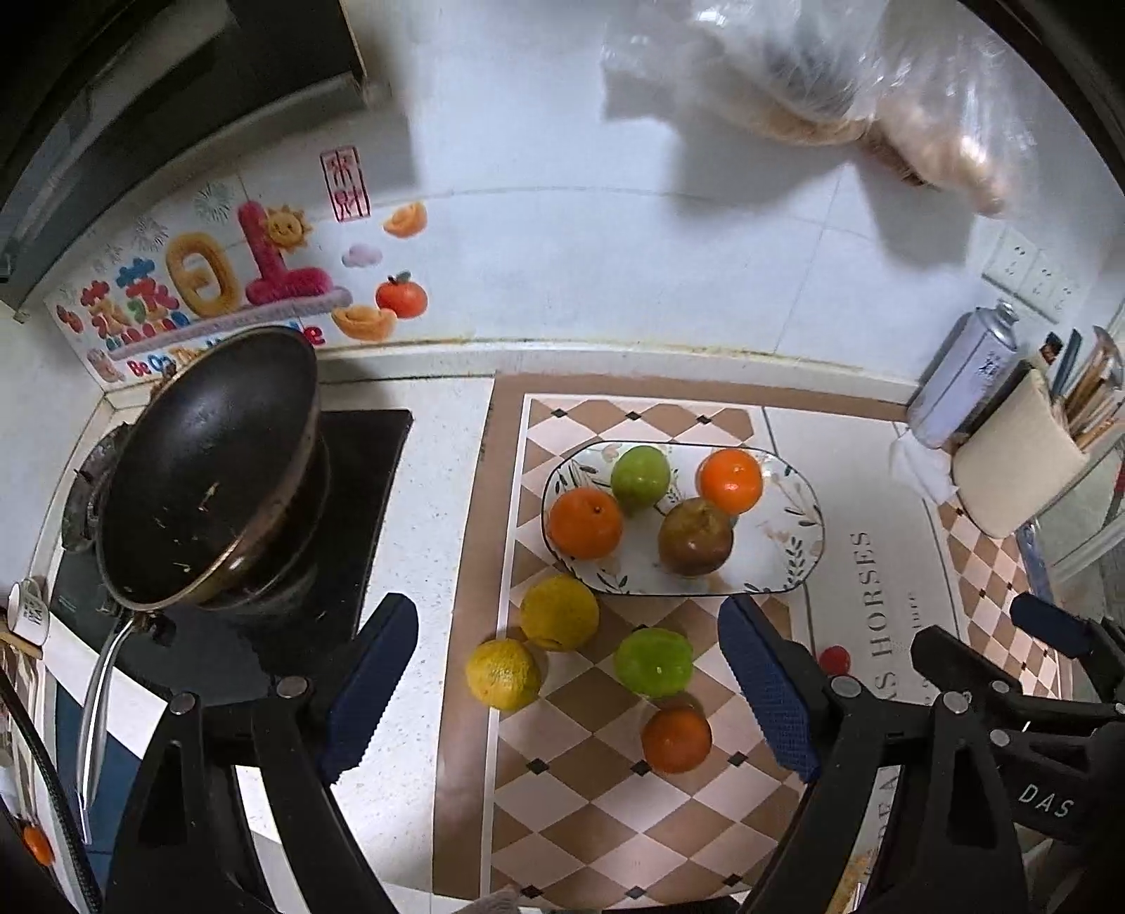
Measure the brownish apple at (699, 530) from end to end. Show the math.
Actual span ≈ 6.5 cm
Edge pixels: (678, 574), (713, 503)
Span in the image = √((713 − 678)² + (574 − 503)²) = 79 px
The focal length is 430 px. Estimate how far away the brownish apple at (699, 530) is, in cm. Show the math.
Distance from the camera = focal length × actual span / span in the image = 430 × 6.5 / 79 = 35.4 cm
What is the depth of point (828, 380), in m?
0.486
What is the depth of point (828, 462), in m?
0.444
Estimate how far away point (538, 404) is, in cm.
48.6
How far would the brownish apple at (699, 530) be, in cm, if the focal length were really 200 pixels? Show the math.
Distance from the camera = focal length × actual span / span in the image = 200 × 6.5 / 79 = 16.5 cm
